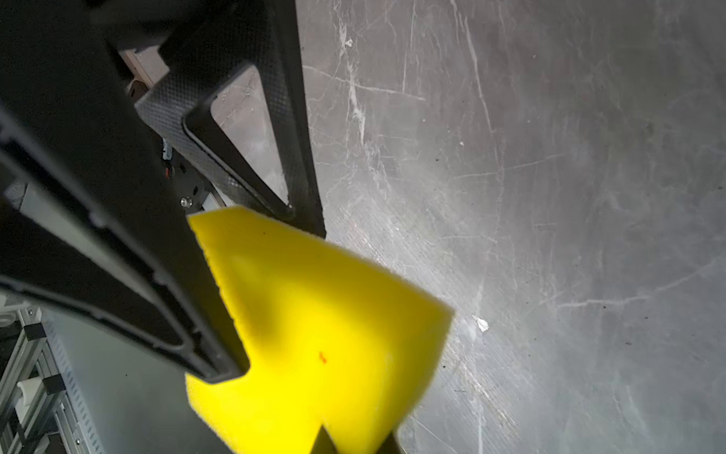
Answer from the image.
Would the spot at (674, 115) be farther from the viewpoint than the spot at (101, 445)? nope
Please identify which of the spot at (464, 147) and the spot at (213, 311) is nearest the camera. Reply in plain English. I'd say the spot at (213, 311).
distance camera the spot at (357, 92)
(in meters) Reply in plain English. 0.322 m or so.
Could you work out the distance between the spot at (357, 92) and the spot at (213, 311), in meters? Reply in plain English. roughly 0.278 m
